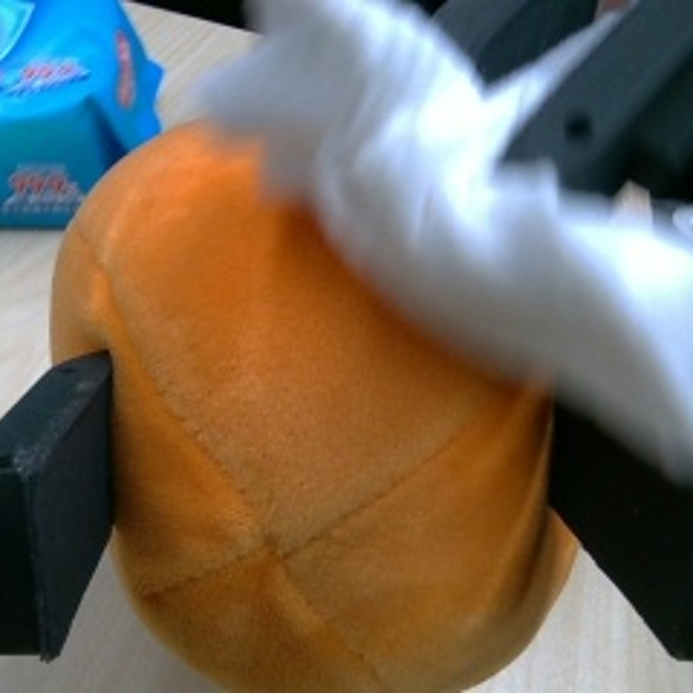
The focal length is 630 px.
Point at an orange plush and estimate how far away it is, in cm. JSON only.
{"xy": [345, 547], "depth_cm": 7.6}
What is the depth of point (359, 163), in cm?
6.2
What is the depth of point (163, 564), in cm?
8.2
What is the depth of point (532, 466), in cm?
8.1
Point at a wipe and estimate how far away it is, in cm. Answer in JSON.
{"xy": [561, 290], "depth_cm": 5.5}
